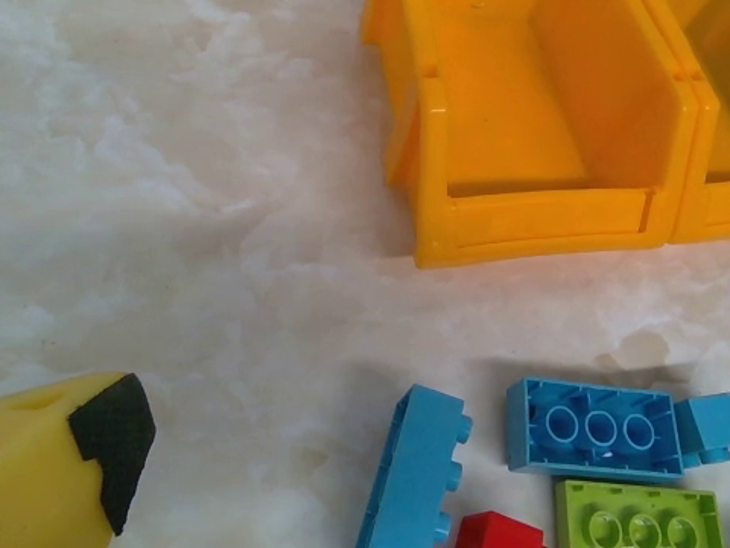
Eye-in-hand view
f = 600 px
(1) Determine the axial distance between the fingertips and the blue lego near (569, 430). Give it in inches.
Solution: 3.7 in
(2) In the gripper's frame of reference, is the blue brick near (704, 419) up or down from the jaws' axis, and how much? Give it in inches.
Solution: 4.3 in down
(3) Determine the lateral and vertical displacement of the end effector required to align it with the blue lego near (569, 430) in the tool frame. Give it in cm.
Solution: 4.9 cm to the right, then 10.9 cm down
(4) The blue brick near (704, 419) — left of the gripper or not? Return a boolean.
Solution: false
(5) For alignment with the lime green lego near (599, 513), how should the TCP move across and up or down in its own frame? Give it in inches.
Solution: 2.3 in to the right, then 5.2 in down
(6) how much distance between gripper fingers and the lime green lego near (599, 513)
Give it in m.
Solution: 0.163 m
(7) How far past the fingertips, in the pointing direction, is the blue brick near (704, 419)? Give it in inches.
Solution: 3.8 in
